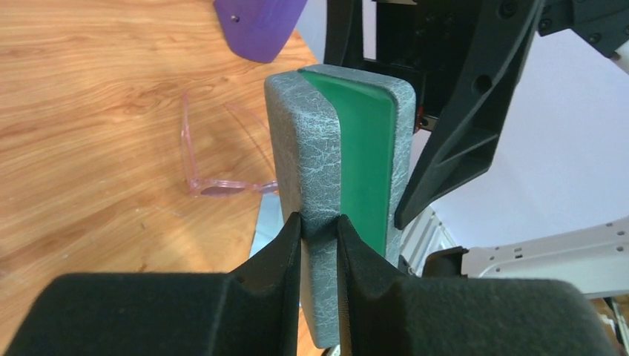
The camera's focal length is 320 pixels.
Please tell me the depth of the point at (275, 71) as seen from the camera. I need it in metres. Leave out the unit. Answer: 0.560
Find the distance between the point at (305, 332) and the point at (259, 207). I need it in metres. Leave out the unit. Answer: 0.164
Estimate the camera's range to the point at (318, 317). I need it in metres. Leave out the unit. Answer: 0.169
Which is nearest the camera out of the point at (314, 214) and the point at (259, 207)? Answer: point at (314, 214)
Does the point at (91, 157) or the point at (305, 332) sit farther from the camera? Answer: point at (305, 332)
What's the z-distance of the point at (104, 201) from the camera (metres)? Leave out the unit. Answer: 0.298
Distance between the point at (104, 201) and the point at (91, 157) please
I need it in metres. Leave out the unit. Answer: 0.046
